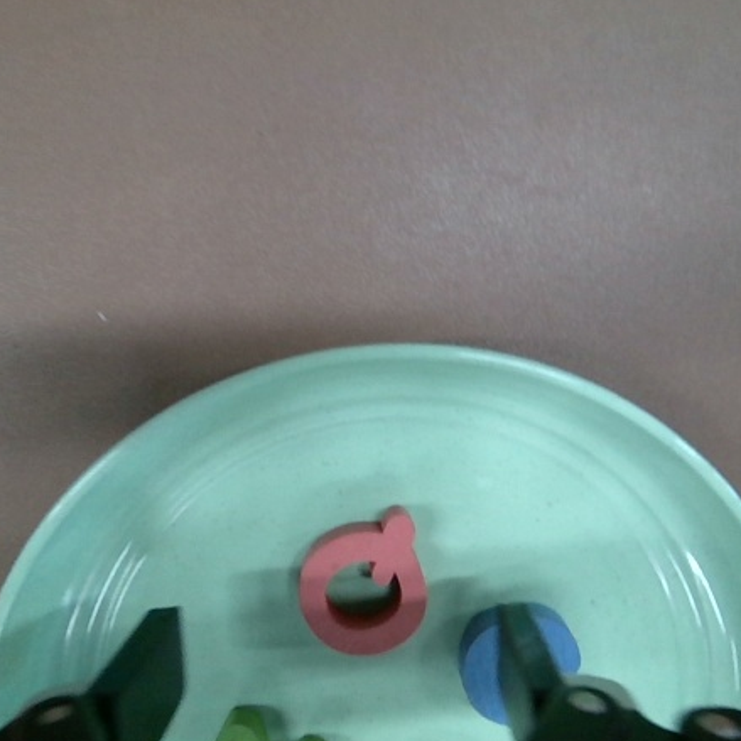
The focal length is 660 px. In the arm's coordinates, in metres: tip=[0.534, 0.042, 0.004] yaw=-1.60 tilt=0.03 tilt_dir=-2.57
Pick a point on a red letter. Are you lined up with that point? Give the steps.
Red letter: at (365, 589)
Going straight down, the gripper lands at: (338, 627)
Error right in the picture ≈ 0.007 m
Error up in the picture ≈ 0.007 m
Picture right, in the arm's axes = (cos(yaw), sin(yaw)) = (cos(-1.60), sin(-1.60)) = (-0.029, -1.000)
Picture up, in the arm's axes = (-sin(yaw), cos(yaw)) = (1.000, -0.029)
Move = error right × picture right + error up × picture up = 0.007 × (-0.029, -1.000) + 0.007 × (1.000, -0.029) = (0.007, -0.007) m
Goal = tip + move = (0.534, 0.042) + (0.007, -0.007) = (0.541, 0.035) m
Length of the move = √(0.007² + (-0.007)²) = 0.010 m
Lined up (within 0.02 m)? 0.010 < 0.02, so yes
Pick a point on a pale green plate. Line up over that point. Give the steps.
Pale green plate: at (579, 471)
Going straight down, the gripper lands at: (338, 627)
Error right in the picture ≈ 0.060 m
Error up in the picture ≈ 0.039 m
Picture right, in the arm's axes = (cos(yaw), sin(yaw)) = (cos(-1.60), sin(-1.60)) = (-0.029, -1.000)
Picture up, in the arm's axes = (-sin(yaw), cos(yaw)) = (1.000, -0.029)
Move = error right × picture right + error up × picture up = 0.060 × (-0.029, -1.000) + 0.039 × (1.000, -0.029) = (0.037, -0.061) m
Goal = tip + move = (0.534, 0.042) + (0.037, -0.061) = (0.571, -0.019) m
Length of the move = √(0.037² + (-0.061)²) = 0.071 m
Already lined up (within 0.02 m)? 0.071 ≥ 0.02, so no
